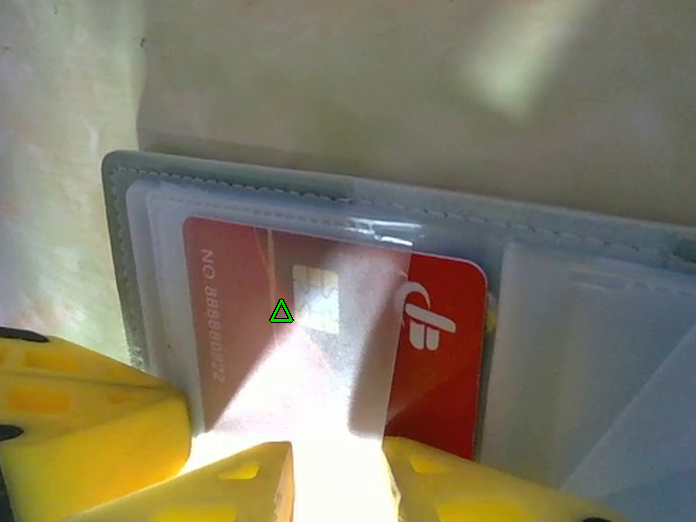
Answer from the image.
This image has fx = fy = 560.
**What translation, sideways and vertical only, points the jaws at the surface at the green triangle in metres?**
It needs 0.009 m left and 0.022 m up.

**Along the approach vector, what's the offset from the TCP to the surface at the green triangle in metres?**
0.013 m in the pointing direction.

